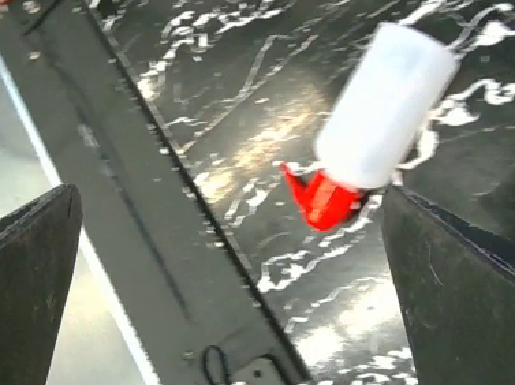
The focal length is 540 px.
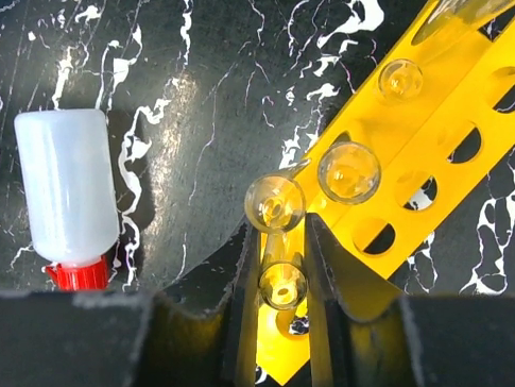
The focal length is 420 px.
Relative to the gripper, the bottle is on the left.
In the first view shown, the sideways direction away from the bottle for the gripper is left.
